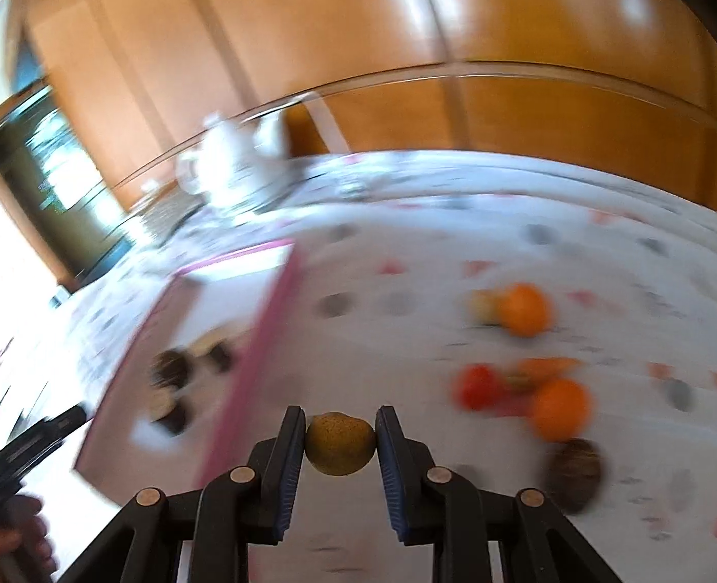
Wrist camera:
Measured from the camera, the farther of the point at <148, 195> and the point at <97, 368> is the point at <148, 195>.
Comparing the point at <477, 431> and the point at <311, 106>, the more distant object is the point at <311, 106>.
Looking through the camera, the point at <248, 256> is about 348 mm away.
